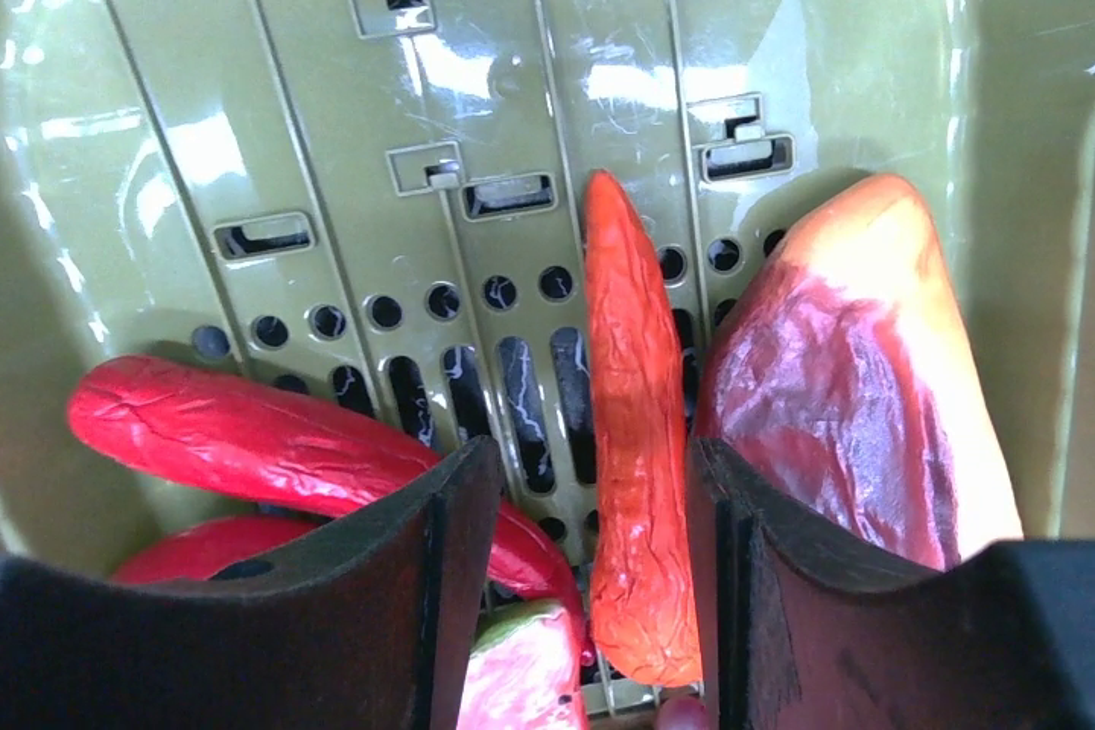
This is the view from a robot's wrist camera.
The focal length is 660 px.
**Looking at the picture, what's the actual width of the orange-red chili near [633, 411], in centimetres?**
The orange-red chili near [633, 411]: about 2.4 cm.

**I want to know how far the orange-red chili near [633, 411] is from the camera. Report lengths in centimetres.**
I'd estimate 16.9 cm.

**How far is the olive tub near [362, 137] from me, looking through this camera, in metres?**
About 0.162 m from the camera.

